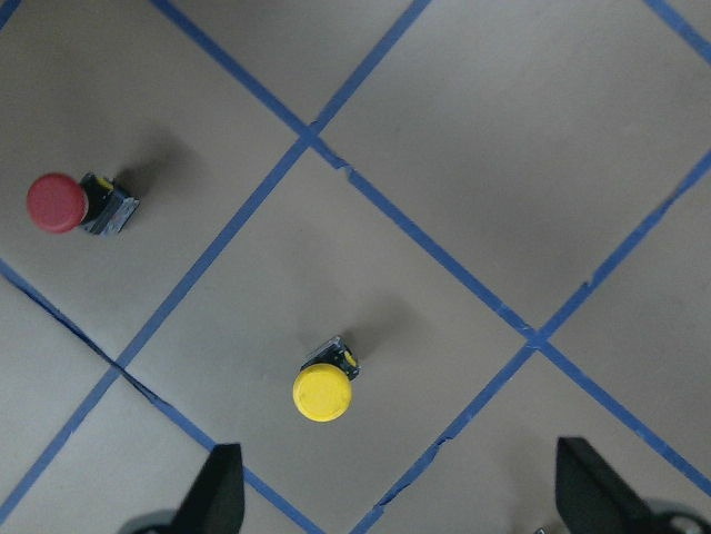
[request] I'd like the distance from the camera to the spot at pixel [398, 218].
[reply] 40.2 centimetres
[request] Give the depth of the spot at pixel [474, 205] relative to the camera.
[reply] 39.8 centimetres
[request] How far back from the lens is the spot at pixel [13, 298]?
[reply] 42.0 centimetres
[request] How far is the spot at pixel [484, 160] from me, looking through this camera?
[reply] 39.5 centimetres
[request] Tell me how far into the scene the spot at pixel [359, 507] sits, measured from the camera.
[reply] 43.0 centimetres
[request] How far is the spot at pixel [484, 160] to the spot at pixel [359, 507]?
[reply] 29.9 centimetres
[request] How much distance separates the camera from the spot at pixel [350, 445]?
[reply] 42.4 centimetres
